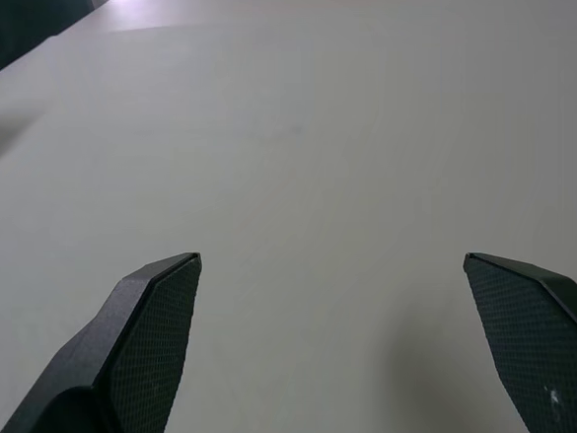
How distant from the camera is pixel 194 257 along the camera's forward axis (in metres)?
0.098

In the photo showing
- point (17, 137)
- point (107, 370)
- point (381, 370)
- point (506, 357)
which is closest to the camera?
point (107, 370)

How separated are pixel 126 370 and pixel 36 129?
0.383 meters

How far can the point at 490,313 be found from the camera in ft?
0.296

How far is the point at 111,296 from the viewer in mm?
72

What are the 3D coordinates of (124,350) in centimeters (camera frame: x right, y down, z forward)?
(-2.6, 2.1, 6.1)

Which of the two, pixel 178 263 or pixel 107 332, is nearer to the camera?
pixel 107 332

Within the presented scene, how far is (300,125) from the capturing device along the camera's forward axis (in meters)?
0.238

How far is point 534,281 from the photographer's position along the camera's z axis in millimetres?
73

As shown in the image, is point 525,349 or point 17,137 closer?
point 525,349

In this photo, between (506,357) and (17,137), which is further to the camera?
(17,137)

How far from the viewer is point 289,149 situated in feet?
0.734

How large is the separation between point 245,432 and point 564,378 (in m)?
0.089

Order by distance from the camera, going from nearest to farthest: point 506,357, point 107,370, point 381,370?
point 107,370, point 506,357, point 381,370

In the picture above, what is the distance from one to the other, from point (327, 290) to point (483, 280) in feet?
0.205

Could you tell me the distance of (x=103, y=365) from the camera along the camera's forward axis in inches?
2.27

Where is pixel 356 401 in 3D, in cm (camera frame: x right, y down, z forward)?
(2.1, 5.7, 11.8)

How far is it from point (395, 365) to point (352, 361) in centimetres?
1.4

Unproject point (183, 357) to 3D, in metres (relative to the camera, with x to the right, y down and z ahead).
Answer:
(-0.024, 0.032, 0.088)

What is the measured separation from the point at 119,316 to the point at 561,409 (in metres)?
0.078

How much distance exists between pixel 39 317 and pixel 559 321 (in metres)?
0.210

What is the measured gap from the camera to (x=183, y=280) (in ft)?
0.291

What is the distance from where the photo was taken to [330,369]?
12.7 centimetres
